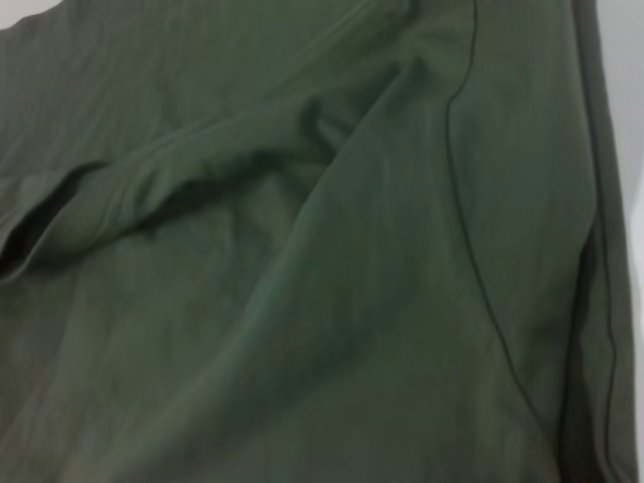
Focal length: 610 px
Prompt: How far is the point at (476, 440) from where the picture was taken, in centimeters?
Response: 21.8 cm

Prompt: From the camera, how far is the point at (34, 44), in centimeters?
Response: 53.6 cm

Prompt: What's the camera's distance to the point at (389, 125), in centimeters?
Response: 30.1 cm

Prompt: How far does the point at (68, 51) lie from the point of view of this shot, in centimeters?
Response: 49.8 cm

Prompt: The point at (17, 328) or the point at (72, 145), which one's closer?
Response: The point at (17, 328)

